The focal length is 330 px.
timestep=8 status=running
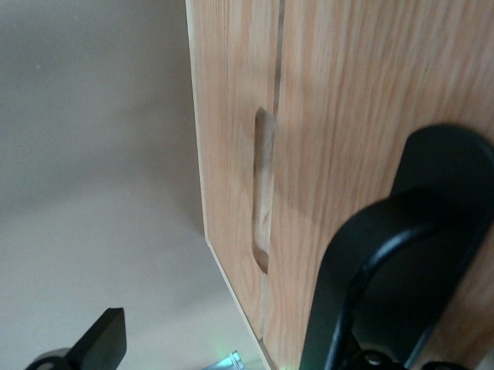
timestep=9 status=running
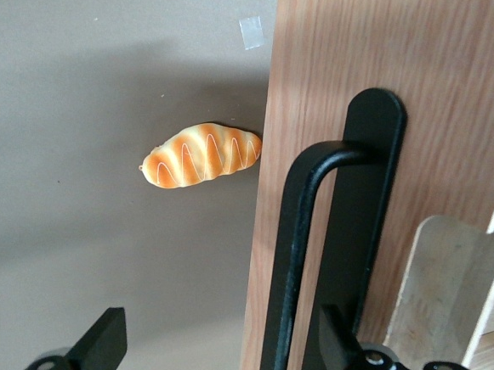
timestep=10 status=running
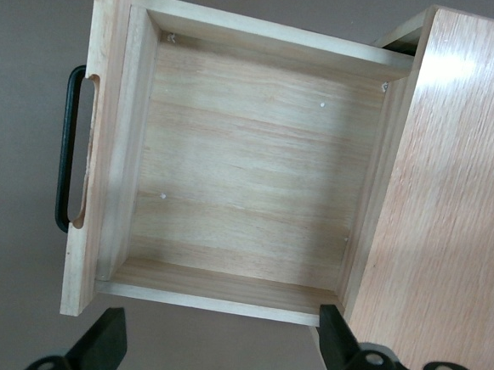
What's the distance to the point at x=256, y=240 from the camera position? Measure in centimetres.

40 centimeters.

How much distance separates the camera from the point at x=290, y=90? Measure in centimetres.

37 centimeters.

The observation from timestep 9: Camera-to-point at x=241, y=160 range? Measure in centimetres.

37 centimeters.

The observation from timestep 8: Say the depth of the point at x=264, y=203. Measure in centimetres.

22 centimeters.

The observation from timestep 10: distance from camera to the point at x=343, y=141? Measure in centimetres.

38 centimeters.

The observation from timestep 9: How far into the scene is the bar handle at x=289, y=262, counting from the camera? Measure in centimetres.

13 centimeters.

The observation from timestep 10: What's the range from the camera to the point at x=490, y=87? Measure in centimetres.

26 centimeters.

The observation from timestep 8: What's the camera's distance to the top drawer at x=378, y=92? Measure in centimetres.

11 centimeters.

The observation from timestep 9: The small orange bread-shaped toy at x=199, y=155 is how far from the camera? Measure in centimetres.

34 centimeters.

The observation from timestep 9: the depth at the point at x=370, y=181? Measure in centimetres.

13 centimeters.

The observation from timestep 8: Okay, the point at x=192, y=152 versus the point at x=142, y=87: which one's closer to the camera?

The point at x=142, y=87.

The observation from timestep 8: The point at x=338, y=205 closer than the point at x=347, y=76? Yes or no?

No.

